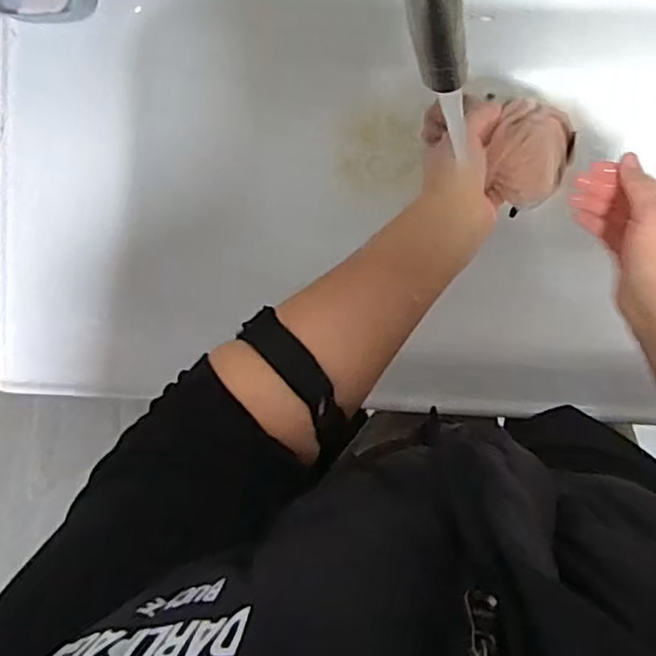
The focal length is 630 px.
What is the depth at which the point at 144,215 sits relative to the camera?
613 millimetres

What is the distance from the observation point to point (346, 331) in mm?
393

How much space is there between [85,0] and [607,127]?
49.5 cm

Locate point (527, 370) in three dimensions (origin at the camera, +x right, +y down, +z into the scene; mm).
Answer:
(182, 35, 544)

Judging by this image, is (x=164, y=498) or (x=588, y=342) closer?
(x=164, y=498)

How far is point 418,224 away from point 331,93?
28.4 cm

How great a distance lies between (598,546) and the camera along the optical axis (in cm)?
23.3

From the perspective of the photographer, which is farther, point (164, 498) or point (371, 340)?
point (371, 340)

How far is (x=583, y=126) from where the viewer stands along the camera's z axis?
23.58 inches

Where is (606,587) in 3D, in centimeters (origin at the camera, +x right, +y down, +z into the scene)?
(9.4, 8.5, 20.7)

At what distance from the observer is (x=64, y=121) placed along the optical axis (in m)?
0.587

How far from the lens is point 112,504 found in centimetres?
34.3

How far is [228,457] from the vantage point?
1.244 ft

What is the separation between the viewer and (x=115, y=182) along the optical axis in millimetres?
597

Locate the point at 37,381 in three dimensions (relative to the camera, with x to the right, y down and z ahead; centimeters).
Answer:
(-24.3, 3.7, 63.8)

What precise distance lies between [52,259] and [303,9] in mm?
321

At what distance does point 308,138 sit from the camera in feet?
2.126

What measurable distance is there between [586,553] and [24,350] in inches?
21.27

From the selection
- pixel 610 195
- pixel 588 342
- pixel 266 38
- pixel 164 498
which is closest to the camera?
pixel 164 498

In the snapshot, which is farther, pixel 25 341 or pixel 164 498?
pixel 25 341

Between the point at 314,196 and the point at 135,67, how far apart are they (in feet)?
0.667

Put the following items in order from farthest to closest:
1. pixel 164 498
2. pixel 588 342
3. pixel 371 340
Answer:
pixel 588 342 → pixel 371 340 → pixel 164 498

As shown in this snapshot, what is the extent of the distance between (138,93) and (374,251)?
29.5cm
